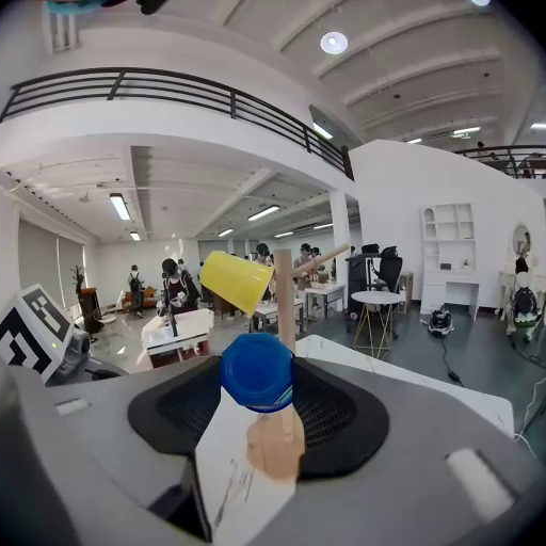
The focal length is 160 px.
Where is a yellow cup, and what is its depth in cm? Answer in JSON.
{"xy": [241, 282], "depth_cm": 18.3}
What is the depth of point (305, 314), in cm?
295.2
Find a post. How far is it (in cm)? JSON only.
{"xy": [282, 256], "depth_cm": 18.3}
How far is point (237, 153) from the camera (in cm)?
158.5
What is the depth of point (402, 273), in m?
2.492
